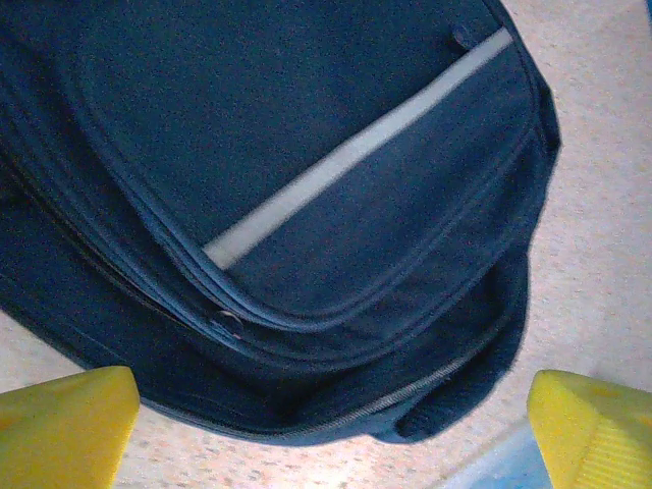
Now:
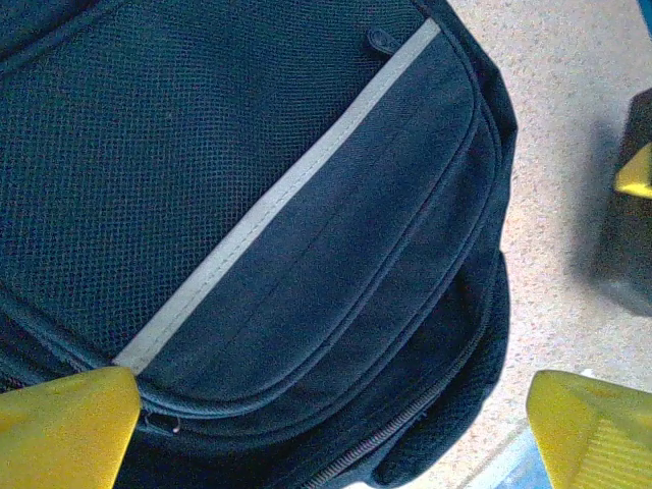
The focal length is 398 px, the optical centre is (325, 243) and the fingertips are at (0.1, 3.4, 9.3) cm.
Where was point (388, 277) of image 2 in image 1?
[439, 247]
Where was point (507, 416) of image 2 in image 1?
[501, 415]
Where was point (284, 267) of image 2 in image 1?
[358, 208]
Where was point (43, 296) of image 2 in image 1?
[154, 174]
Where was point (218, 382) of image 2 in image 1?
[288, 296]
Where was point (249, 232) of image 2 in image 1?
[337, 168]
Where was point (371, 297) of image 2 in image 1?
[422, 260]
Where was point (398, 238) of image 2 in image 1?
[451, 216]
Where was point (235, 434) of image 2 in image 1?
[289, 355]
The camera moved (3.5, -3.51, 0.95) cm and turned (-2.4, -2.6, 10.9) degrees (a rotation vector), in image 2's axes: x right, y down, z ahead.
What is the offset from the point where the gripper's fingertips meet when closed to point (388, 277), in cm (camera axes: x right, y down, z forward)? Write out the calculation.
In image 1: (439, 247)
Lens distortion: small
Corrected for the turn = (439, 247) rotated by (2.4, 2.6, -10.9) degrees = (456, 207)
Shift in y = 207 − 277 = -70 px
Pixels from centre = 207 − 243 = -36 px
Depth = (focal length × move down − pixels from centre × move ahead) / shift = (398 × (-3.51) − (-36) × 0.95) / (-70) = (-1396.98 − (-34.2)) / (-70) = -1362.78 / (-70) = 19.5 cm
Right of the camera = (x − centre x) × depth / focal length = (388 − 325) × 19.5 / 398 = 3.1 cm
Down from the camera = (y − centre y) × depth / focal length = (277 − 243) × 19.5 / 398 = 1.7 cm
From the fingertips = (right, down, depth) − fingertips = (3.1, 1.7, 19.5) − (0.1, 3.4, 9.3) = (3.0, -1.7, 10.2) cm
Between the fingers? no
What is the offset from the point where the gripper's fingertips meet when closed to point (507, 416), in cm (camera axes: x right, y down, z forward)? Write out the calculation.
In image 1: (501, 415)
Lens distortion: small
Corrected for the turn = (501, 415) rotated by (2.4, 2.6, -10.9) degrees = (548, 361)
Shift in y = 361 − 416 = -55 px
Pixels from centre = 361 − 243 = 118 px
Depth = (focal length × move down − pixels from centre × move ahead) / shift = (398 × (-3.51) − 118 × 0.95) / (-55) = (-1396.98 − 112.1) / (-55) = -1509.08 / (-55) = 27.4 cm
Right of the camera = (x − centre x) × depth / focal length = (507 − 325) × 27.4 / 398 = 12.5 cm
Down from the camera = (y − centre y) × depth / focal length = (416 − 243) × 27.4 / 398 = 11.9 cm
From the fingertips = (right, down, depth) − fingertips = (12.5, 11.9, 27.4) − (0.1, 3.4, 9.3) = (12.4, 8.5, 18.1) cm
Between the fingers? no
